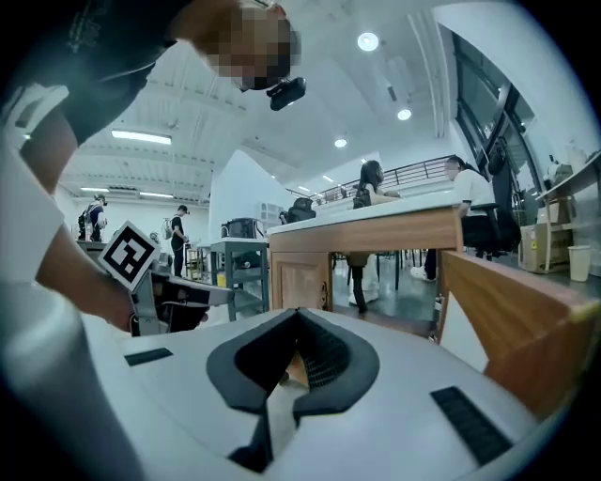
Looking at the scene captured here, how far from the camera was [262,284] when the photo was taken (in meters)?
1.222

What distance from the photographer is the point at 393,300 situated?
80.1cm

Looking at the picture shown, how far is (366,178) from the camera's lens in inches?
43.78

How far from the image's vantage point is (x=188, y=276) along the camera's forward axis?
289.0 cm

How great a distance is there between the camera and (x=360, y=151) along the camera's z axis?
17.406ft

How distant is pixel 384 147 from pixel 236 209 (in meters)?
6.018

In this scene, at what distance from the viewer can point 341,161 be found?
590.0 centimetres

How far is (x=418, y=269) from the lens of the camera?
119.2 cm

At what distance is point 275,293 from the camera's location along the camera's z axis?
0.524m

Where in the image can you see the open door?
(512,315)

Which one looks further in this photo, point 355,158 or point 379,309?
point 355,158

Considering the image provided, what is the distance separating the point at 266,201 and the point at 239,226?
184.2 centimetres

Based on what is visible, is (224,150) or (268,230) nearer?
(268,230)

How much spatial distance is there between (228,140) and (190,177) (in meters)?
2.233

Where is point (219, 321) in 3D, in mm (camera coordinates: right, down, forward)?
(-755, 802, 1108)

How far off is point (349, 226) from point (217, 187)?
352.3 cm

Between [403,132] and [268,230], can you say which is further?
[403,132]

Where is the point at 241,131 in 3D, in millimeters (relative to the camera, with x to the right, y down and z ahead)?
(-1022, -1851, 2064)
